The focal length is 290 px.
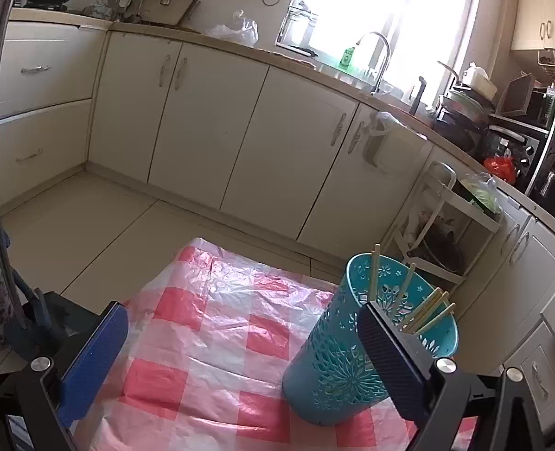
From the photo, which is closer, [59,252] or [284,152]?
[59,252]

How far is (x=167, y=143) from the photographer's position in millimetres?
1136

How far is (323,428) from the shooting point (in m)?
0.249

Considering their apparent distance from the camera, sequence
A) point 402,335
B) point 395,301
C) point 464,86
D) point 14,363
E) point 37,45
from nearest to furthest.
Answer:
1. point 402,335
2. point 395,301
3. point 14,363
4. point 37,45
5. point 464,86

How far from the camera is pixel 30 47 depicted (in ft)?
1.706

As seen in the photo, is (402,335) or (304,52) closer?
(402,335)

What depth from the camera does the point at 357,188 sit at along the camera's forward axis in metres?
1.168

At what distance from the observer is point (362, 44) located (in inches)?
54.78

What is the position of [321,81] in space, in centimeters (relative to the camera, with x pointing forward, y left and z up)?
(98.5, -17.9, 54.3)

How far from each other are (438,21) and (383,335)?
2055 mm

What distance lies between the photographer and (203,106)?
3.462 ft

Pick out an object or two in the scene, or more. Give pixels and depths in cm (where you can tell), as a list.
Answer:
- red-and-white checked tablecloth (215,368): 26.6 cm
- small white rack (443,224): 114.4 cm
- teal perforated utensil holder (364,354)

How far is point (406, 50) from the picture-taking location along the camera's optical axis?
1.388 metres

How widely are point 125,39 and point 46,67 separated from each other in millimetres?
394

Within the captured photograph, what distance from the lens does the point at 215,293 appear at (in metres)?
0.355

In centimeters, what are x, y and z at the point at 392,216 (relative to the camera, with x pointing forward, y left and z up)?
(120.9, -51.5, 3.8)

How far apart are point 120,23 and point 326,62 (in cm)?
112.7

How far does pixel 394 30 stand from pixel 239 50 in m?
1.086
